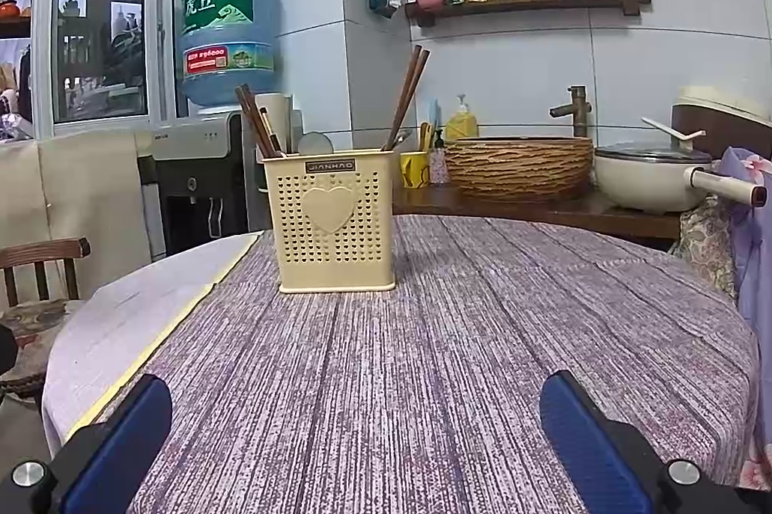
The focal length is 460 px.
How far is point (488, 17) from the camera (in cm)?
126.4
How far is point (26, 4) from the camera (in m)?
0.940
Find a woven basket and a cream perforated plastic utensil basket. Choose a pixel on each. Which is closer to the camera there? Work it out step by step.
Woven basket: at (514, 168), depth ≈ 94.5 cm
Cream perforated plastic utensil basket: at (331, 206), depth ≈ 49.1 cm
Compare the depths: 49.1 < 94.5
Answer: cream perforated plastic utensil basket
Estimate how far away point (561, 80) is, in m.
1.203
